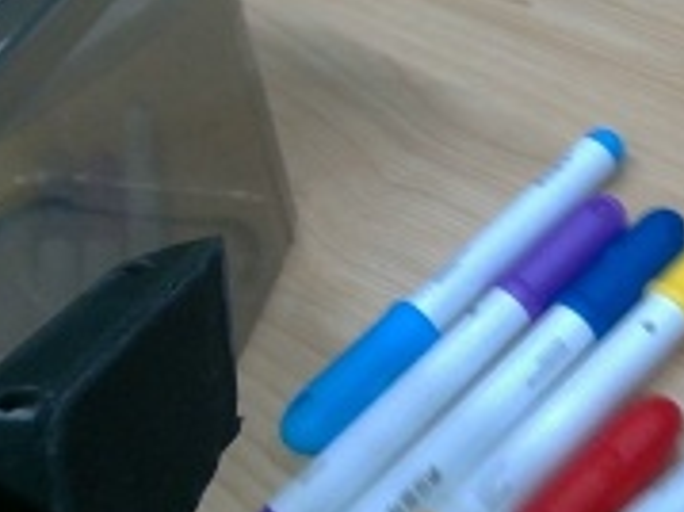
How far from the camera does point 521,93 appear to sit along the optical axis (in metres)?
0.294

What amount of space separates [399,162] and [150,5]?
11.7 cm

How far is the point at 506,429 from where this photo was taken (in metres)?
0.198

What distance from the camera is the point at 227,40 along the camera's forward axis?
219 mm

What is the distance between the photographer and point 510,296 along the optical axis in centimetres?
21.9

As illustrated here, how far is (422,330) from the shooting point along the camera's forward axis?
0.220 metres

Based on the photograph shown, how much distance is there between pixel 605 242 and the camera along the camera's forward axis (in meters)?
0.225

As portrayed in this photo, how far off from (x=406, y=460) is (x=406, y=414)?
0.50 inches

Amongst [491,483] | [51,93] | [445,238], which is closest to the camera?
[51,93]

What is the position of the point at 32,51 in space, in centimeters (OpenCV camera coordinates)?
(-5.2, -3.5, 15.3)

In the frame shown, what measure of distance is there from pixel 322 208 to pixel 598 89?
10.6cm

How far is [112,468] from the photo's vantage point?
68 mm

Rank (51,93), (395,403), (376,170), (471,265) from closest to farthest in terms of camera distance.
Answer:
(51,93) < (395,403) < (471,265) < (376,170)

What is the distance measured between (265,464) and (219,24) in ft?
0.371

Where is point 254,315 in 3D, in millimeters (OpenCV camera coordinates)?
(-25, 17, 253)

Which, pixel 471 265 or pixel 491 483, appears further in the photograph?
pixel 471 265

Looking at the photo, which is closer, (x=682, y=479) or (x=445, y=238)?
(x=682, y=479)

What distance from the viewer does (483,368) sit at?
0.212m

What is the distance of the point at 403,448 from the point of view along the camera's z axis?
0.202 metres

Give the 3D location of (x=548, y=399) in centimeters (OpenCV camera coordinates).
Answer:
(5.1, 3.5, 19.8)

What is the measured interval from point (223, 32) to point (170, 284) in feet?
0.489

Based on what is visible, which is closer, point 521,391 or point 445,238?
point 521,391

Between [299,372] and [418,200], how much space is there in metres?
0.070
